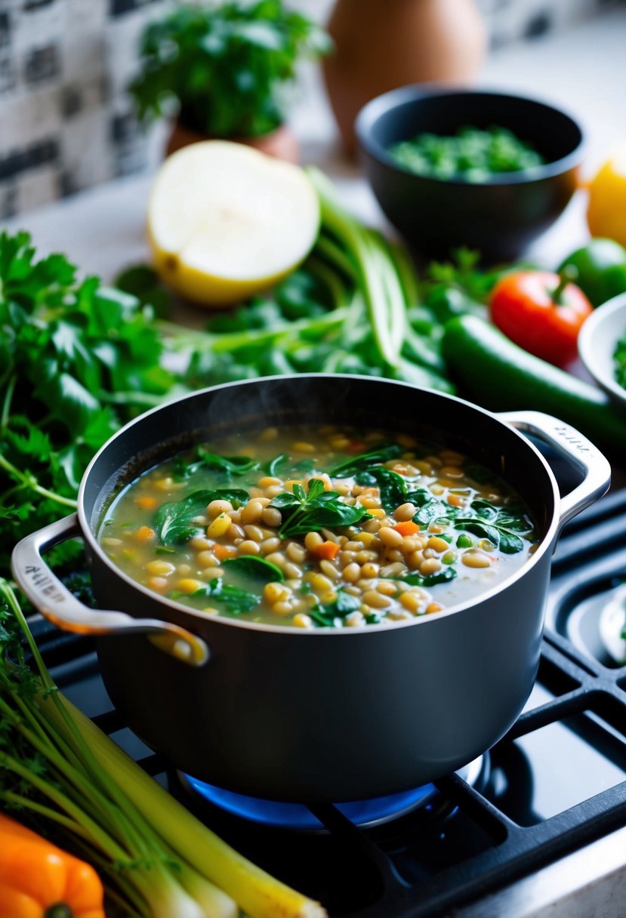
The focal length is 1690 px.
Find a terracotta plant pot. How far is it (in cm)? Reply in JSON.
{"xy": [260, 143], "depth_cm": 128.4}
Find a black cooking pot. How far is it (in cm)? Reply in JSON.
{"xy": [316, 672], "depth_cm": 75.3}
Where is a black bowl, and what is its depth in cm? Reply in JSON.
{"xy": [461, 199], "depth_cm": 118.7}
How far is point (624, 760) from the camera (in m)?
0.86
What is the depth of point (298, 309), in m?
1.18
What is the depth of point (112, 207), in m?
1.33
